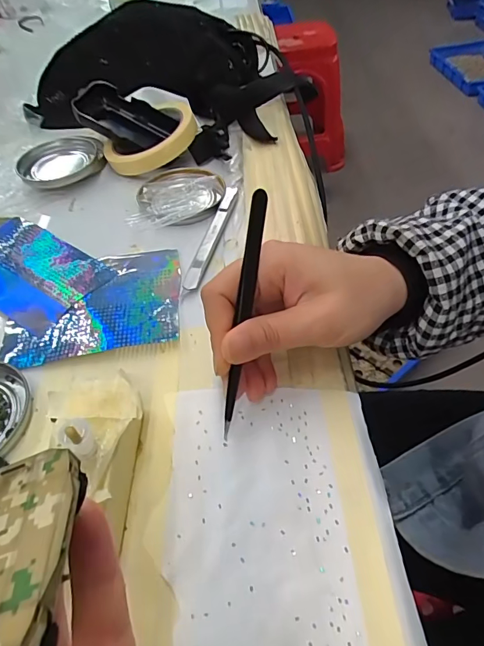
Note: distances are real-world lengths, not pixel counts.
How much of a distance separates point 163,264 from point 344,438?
0.623 feet

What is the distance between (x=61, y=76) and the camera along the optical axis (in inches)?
21.47

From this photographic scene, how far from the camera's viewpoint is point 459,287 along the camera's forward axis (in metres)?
0.258

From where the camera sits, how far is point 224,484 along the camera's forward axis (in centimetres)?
22.5

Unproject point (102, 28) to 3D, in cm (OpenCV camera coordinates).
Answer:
(-15.5, -32.5, 48.1)

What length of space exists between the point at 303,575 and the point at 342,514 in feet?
0.108

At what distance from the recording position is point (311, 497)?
21.7 centimetres

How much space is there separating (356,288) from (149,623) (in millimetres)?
187

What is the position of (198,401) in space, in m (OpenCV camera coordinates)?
(-0.026, 0.047, 0.258)

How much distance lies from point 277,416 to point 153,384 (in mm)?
78

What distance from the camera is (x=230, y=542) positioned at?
8.11 inches

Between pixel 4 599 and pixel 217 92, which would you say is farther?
pixel 217 92

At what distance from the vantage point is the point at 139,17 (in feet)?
1.559

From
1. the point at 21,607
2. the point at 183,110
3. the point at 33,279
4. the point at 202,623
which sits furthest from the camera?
the point at 183,110

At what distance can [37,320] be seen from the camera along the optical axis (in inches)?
12.07

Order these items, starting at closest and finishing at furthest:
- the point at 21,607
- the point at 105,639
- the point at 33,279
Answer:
the point at 21,607 < the point at 105,639 < the point at 33,279

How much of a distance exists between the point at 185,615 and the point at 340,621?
6.6cm

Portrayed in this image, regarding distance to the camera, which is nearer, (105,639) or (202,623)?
(105,639)

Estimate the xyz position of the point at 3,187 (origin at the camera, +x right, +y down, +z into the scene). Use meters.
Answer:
(-0.241, -0.137, 0.440)

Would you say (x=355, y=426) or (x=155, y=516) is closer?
(x=155, y=516)

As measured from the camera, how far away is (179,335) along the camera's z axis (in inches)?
11.35

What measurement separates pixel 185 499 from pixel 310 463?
0.067 m

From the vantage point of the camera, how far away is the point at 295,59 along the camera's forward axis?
5.264 feet
